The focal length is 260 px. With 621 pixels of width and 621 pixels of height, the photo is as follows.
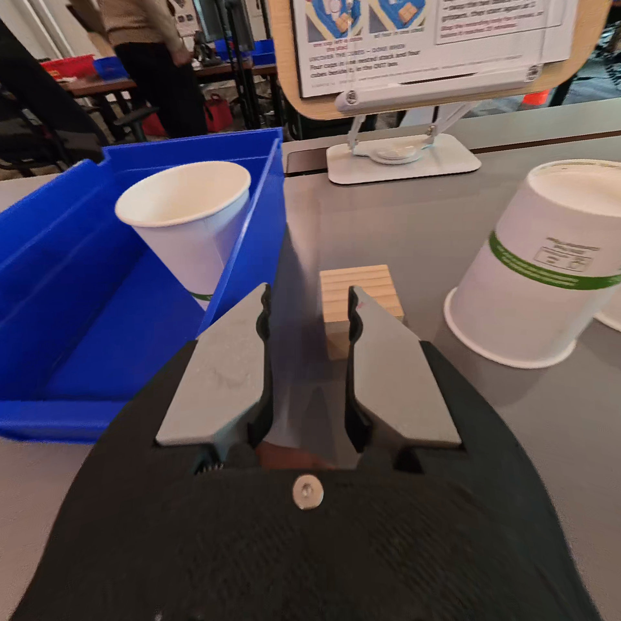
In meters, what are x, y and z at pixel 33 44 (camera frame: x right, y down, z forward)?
(-4.973, -4.764, 4.671)

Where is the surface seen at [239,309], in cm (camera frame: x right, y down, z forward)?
(-2.9, 0.0, 10.9)

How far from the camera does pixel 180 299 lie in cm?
27.0

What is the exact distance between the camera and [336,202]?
36.6 cm

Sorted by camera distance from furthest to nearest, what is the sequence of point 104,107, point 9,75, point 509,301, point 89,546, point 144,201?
point 104,107 > point 9,75 > point 144,201 > point 509,301 > point 89,546

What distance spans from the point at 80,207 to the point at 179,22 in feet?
9.089

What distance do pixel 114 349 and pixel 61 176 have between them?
0.579 ft

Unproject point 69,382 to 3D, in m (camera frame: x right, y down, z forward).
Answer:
(-0.203, 0.060, 0.219)

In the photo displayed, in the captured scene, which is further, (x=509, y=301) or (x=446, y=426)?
(x=509, y=301)

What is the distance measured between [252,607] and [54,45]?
27.119ft

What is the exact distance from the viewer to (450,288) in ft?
0.793

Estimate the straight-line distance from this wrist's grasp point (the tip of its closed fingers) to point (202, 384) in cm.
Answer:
9.0

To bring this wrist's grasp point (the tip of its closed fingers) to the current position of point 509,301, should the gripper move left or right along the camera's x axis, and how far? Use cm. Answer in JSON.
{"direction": "right", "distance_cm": 12.5}

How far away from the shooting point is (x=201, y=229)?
6.65 inches

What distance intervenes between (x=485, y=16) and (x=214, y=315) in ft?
1.308

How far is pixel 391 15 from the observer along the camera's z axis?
26.4cm

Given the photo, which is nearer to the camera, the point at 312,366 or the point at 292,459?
the point at 292,459

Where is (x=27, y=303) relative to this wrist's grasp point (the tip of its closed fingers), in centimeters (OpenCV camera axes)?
(-23.1, 0.9, 6.1)

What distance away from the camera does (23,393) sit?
0.208 m

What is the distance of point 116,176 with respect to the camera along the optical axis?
30.7 cm

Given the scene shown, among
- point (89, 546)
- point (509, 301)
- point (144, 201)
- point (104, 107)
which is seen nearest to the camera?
point (89, 546)

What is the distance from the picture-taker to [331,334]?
0.179m

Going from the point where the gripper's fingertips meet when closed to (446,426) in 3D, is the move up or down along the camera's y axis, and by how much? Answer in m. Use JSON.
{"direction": "down", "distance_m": 0.044}

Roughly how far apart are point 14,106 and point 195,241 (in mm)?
2770

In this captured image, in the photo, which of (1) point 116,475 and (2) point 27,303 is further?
(2) point 27,303

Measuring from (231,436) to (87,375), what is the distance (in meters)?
0.232

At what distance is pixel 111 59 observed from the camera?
6.215 ft
